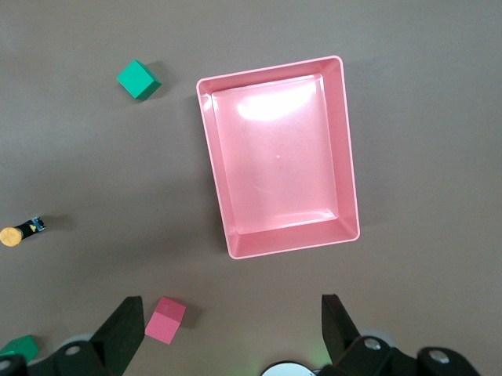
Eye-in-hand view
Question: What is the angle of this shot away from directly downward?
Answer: 12°

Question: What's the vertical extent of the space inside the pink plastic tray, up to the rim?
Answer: 9.1 centimeters

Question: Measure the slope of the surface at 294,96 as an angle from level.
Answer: 0°

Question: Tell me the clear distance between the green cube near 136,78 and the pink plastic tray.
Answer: 8.3 centimeters

